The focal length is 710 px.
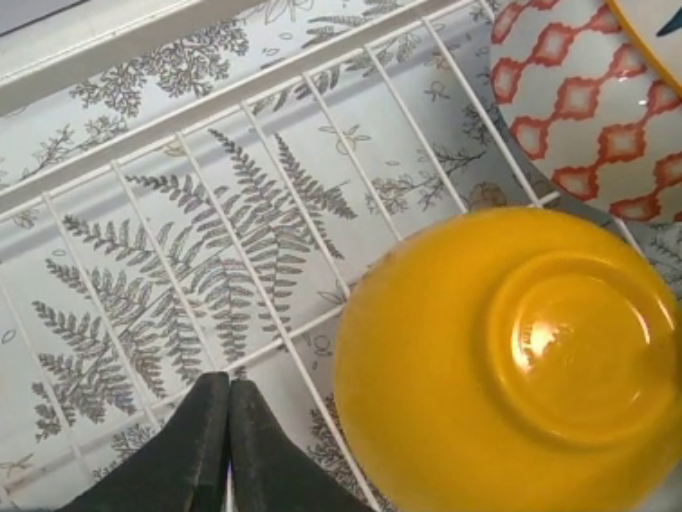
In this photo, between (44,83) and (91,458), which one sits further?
(91,458)

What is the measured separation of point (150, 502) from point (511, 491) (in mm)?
134

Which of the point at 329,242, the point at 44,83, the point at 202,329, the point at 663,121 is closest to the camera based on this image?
the point at 44,83

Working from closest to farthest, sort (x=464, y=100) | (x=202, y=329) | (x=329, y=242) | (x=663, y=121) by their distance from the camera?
(x=663, y=121) < (x=202, y=329) < (x=329, y=242) < (x=464, y=100)

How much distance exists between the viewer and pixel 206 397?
124 mm

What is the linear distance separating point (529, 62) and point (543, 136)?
0.026 meters

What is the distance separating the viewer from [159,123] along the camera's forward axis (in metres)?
0.282

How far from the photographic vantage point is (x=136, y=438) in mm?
257

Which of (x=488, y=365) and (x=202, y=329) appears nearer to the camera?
(x=488, y=365)

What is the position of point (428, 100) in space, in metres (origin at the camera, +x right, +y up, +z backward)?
(0.037, 0.068, -0.326)

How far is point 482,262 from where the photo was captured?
7.97 inches

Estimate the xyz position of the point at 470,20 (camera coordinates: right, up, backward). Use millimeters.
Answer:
(57, 106, -341)

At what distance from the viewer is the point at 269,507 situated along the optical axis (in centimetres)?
7.8

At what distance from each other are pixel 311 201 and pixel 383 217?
0.102 feet

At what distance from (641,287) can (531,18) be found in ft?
0.370

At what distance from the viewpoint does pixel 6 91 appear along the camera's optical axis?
6.99 inches

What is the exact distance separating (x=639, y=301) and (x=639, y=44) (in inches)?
3.42

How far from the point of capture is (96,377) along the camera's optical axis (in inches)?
10.25

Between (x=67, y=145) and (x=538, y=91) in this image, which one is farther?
(x=67, y=145)

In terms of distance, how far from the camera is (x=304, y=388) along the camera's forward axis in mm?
276

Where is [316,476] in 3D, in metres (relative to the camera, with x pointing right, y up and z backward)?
(-0.003, -0.029, -0.090)

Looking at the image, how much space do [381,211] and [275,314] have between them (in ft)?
0.210

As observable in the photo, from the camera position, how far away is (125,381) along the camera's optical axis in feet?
0.862
